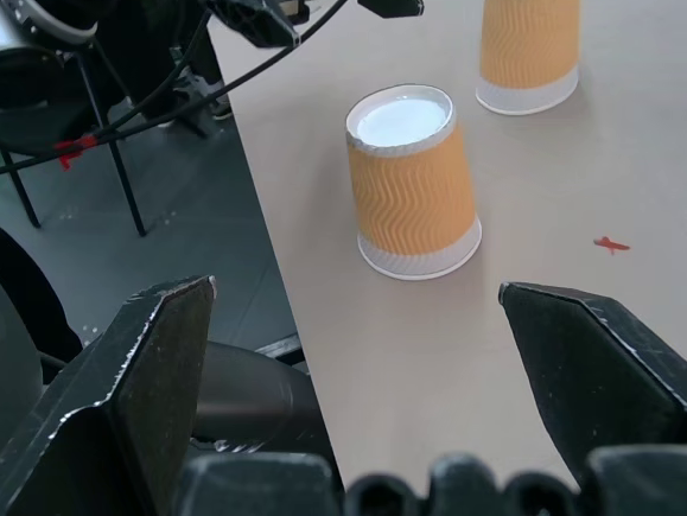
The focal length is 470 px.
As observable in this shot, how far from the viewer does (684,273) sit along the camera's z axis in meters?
0.240

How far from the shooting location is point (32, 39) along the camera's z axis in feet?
0.923

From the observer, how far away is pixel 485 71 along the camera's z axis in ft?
1.142

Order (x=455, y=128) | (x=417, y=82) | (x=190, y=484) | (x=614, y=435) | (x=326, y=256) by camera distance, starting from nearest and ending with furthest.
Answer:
(x=190, y=484) → (x=614, y=435) → (x=455, y=128) → (x=326, y=256) → (x=417, y=82)

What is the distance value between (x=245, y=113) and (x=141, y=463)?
1.331ft

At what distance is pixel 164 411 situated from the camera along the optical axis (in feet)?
0.227

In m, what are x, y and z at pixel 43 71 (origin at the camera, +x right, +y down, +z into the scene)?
(-0.192, -0.119, 0.293)

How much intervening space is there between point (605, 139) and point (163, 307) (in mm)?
321

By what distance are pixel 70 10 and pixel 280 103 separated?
182 mm

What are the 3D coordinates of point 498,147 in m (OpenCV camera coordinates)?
(0.106, -0.076, 0.328)

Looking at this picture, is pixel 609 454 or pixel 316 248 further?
pixel 316 248

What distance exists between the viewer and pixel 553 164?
307 mm

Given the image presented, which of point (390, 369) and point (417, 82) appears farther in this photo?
point (417, 82)

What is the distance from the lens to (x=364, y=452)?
0.707 ft

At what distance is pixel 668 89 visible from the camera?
12.92 inches

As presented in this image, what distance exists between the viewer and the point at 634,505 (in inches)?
1.90

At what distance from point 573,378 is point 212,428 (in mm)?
396

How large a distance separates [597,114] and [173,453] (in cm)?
34.9

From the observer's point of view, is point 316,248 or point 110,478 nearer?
point 110,478

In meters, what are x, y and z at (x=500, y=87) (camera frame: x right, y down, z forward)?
(0.111, -0.122, 0.341)

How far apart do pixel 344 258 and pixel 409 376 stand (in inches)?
3.53

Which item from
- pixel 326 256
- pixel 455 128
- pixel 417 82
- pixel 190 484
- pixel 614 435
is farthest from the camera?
pixel 417 82

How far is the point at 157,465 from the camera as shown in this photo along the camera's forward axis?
2.57 inches
